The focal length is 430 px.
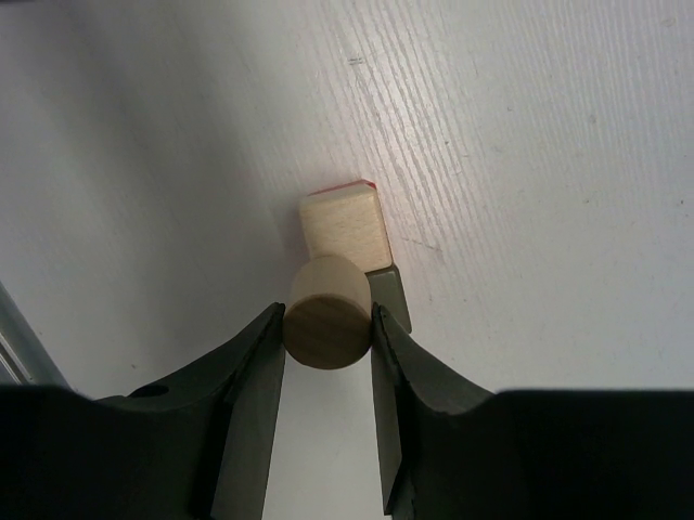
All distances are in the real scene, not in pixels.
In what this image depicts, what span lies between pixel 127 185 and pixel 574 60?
0.223 m

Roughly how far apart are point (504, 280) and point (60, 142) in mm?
230

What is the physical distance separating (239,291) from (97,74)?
118 millimetres

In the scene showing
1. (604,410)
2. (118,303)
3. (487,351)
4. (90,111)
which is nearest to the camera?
(604,410)

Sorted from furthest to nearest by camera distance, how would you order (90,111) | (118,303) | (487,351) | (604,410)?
1. (487,351)
2. (118,303)
3. (90,111)
4. (604,410)

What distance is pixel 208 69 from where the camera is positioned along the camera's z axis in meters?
0.191

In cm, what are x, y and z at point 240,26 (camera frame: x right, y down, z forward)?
(-4.8, -10.7, 18.8)

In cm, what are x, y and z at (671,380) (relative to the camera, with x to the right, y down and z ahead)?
(19.7, 6.9, 25.4)

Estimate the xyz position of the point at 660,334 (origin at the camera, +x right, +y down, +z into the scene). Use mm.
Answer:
(183, 40, 245)

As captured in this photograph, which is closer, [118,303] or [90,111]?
[90,111]

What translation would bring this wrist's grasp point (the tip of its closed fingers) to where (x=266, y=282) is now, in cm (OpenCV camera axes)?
(-3.5, -0.8, 6.9)

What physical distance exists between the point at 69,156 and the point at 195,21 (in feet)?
0.280

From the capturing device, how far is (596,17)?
198 mm

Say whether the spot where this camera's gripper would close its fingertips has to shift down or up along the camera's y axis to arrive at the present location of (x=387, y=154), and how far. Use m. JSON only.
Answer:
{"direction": "up", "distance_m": 0.071}

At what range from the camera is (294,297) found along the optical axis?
13.4 centimetres

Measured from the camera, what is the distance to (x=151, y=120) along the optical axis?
195 millimetres

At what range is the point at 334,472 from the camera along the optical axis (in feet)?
0.826

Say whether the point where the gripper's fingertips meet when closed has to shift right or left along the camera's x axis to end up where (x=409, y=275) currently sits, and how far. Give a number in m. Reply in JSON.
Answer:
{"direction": "right", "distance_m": 0.039}

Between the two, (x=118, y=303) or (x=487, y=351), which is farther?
(x=487, y=351)

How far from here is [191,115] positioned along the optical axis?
0.196 metres

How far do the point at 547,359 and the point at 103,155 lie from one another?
25.7 centimetres

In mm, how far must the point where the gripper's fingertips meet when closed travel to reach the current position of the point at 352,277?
17

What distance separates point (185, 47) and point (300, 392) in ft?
0.595

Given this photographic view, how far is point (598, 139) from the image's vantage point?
21.3cm

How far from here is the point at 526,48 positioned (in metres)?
0.199

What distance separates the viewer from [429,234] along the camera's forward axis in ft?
0.719
